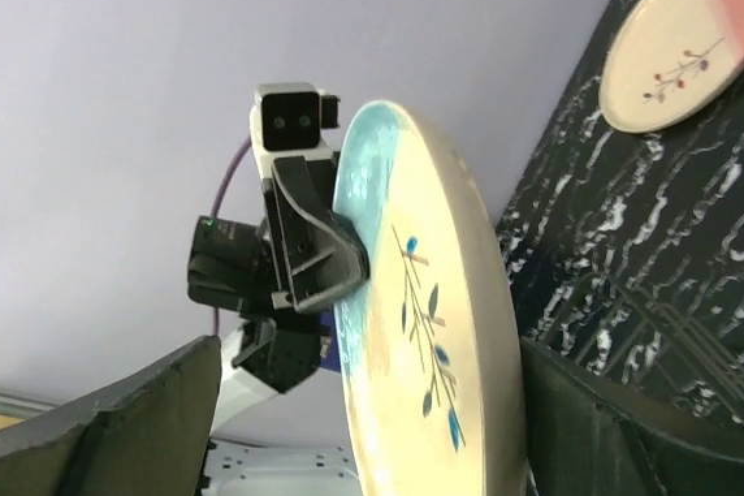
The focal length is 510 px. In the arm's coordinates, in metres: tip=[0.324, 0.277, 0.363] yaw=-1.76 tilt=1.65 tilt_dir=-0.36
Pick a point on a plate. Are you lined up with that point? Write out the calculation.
Plate: at (429, 350)
Going straight down, the gripper lands at: (445, 371)
Error right in the image ≈ -0.008 m
Error up in the image ≈ 0.017 m
Image right, in the arm's axes = (cos(yaw), sin(yaw)) = (cos(-1.76), sin(-1.76)) = (-0.188, -0.982)
Image up, in the arm's axes = (-sin(yaw), cos(yaw)) = (0.982, -0.188)
Move = error right × image right + error up × image up = -0.008 × (-0.188, -0.982) + 0.017 × (0.982, -0.188) = (0.018, 0.005) m
Target = tip + move = (0.324, 0.277) + (0.018, 0.005) = (0.342, 0.282) m
Distance to move = √(0.018² + 0.005²) = 0.019 m
Lined up (within 0.02 m)? 0.019 < 0.02, so yes
